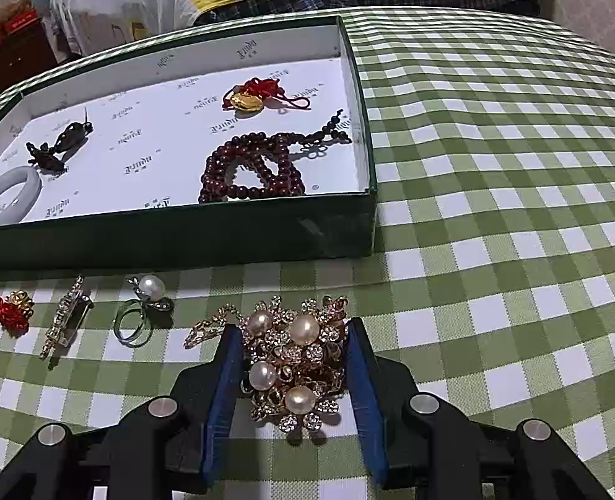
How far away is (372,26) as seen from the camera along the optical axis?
1.184 feet

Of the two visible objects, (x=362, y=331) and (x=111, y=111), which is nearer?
(x=362, y=331)

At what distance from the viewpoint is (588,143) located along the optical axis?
19.0 centimetres

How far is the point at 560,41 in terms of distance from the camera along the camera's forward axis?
12.21 inches

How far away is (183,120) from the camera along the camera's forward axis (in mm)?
242

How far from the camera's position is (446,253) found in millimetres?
151

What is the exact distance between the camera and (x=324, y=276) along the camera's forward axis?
15.1 centimetres

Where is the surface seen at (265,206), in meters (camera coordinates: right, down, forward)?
(-0.014, -0.015, 0.129)

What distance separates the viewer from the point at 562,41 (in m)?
0.317

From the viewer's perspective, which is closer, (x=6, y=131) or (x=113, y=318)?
(x=113, y=318)

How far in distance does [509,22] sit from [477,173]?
1.193 ft

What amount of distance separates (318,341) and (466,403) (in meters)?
0.055

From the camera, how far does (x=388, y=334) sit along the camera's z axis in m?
0.132

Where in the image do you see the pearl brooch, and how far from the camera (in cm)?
(298, 361), 11.4 cm

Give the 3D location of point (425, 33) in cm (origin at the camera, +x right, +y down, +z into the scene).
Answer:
(11.9, -21.4, 32.1)

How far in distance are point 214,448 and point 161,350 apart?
0.075m

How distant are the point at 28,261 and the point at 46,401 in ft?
0.261

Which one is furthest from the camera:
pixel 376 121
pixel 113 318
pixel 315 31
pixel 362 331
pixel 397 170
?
pixel 315 31
